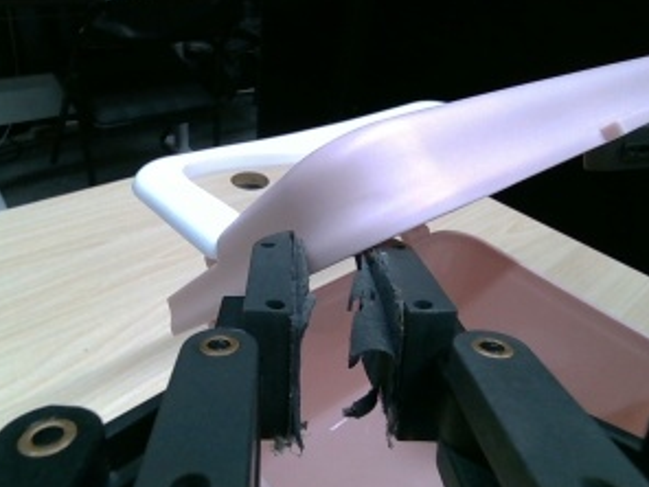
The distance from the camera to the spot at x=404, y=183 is 10 cm.
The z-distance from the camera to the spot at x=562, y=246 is 58 cm.
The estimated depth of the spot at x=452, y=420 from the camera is 8 cm.
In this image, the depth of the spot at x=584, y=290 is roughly 51 cm.
